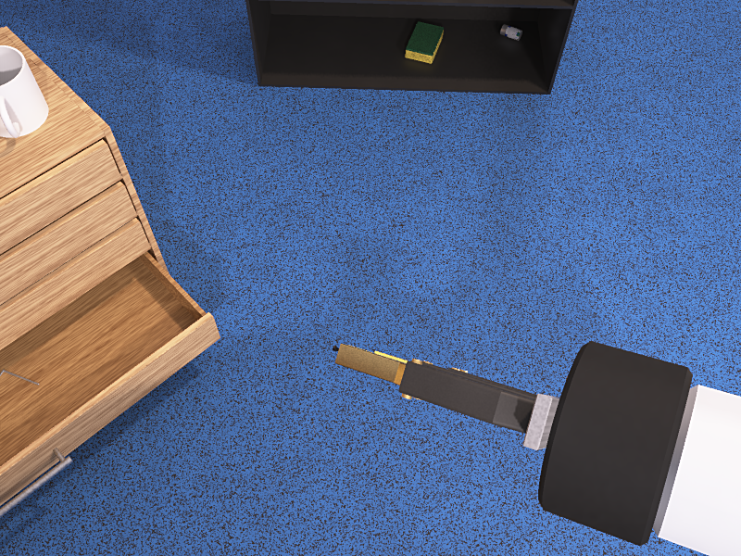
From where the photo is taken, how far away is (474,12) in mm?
1887

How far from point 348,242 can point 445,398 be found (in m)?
1.247

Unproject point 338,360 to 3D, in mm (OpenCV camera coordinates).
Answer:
(-15, 38, 337)

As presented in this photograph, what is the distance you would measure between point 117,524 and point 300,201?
0.735 metres

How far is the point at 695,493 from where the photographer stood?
10.66 inches

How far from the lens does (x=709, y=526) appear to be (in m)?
0.271

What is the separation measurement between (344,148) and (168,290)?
55.3 centimetres

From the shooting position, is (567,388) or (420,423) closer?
(567,388)

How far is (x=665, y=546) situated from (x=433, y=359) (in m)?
0.502

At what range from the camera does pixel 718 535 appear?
0.890ft

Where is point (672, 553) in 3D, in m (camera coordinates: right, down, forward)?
(0.499, 0.455, 1.213)

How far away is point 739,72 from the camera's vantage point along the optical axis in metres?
1.826

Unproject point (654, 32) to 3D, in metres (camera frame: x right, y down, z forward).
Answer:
(0.734, -0.634, 1.900)

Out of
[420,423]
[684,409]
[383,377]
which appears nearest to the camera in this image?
[684,409]

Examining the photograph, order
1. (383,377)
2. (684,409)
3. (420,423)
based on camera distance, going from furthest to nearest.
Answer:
(420,423) > (383,377) > (684,409)

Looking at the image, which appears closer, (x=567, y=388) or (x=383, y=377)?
(x=567, y=388)

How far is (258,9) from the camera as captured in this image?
170.4cm

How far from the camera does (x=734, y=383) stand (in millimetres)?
1378

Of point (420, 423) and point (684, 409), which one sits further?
point (420, 423)

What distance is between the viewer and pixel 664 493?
278 millimetres

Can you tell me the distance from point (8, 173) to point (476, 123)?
1055 mm

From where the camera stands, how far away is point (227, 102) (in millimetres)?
1745

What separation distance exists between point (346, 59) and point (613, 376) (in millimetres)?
1642
